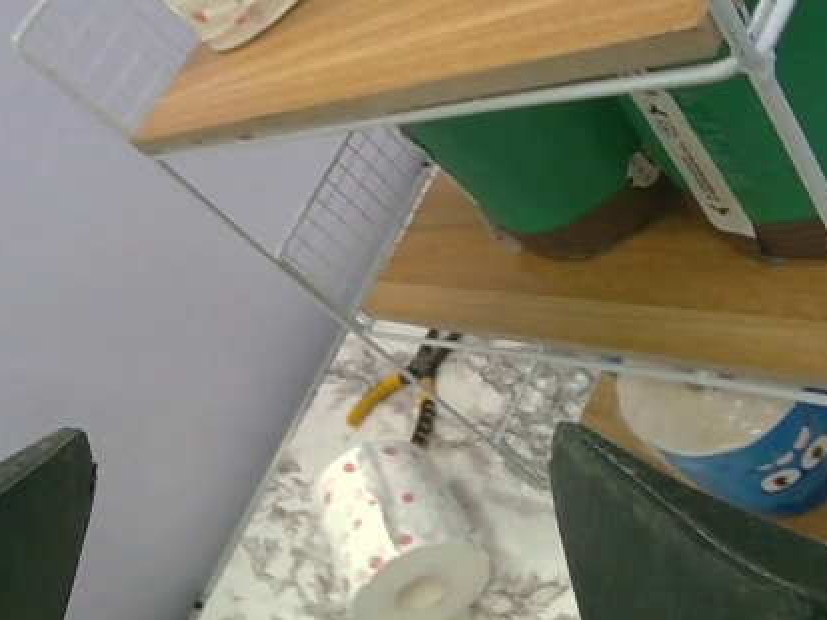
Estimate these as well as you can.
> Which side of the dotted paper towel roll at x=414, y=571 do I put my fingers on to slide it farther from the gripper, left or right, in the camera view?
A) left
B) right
A) left
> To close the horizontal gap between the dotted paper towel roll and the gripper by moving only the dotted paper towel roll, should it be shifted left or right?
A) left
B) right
A) left
